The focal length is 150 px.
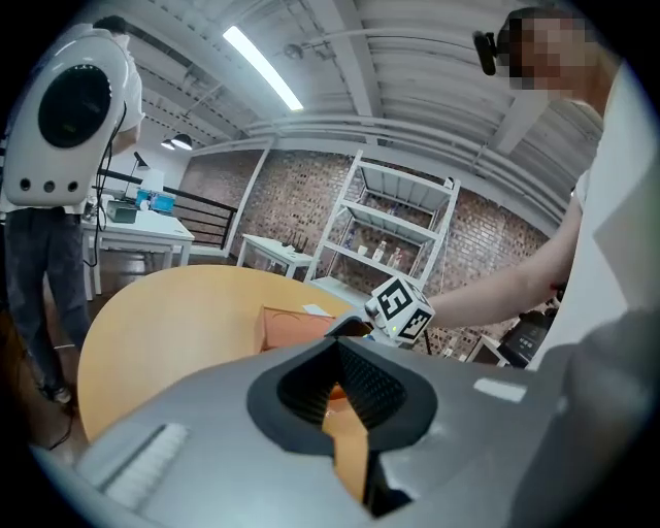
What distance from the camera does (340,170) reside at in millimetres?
2154

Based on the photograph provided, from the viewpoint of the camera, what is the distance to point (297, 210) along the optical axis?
93.47 inches

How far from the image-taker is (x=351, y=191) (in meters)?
2.051

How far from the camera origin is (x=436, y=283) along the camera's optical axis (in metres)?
1.665

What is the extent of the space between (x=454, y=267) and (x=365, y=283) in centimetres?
112.5

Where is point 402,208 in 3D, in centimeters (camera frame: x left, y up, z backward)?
(-89.5, 67.3, -180.8)

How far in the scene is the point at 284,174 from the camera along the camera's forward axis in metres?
2.498

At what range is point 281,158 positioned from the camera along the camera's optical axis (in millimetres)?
2542

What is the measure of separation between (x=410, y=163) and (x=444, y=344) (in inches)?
94.97

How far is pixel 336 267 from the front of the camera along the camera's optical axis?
6.728 feet

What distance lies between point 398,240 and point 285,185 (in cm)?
206.2

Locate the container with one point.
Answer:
(294, 325)

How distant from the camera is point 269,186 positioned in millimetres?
2597

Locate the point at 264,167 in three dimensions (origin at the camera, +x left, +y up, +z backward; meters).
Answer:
(1.328, 1.874, -2.664)
